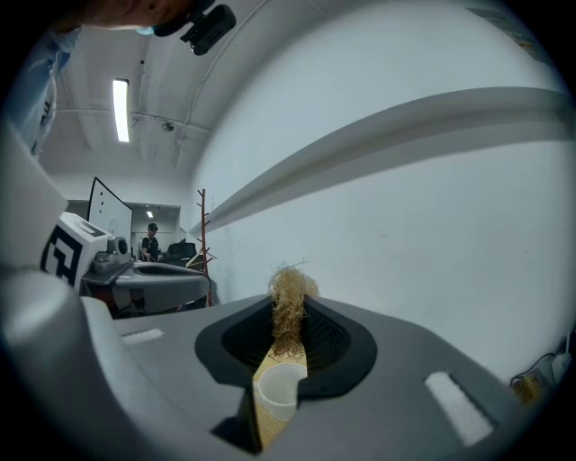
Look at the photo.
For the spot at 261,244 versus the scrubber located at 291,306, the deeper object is the spot at 261,244.
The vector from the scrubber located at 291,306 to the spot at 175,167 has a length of 165 inches.
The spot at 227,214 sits 56 inches from the camera.
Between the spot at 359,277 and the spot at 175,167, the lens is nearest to the spot at 359,277.
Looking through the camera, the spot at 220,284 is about 65 inches away.
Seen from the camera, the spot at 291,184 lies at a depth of 31 inches.
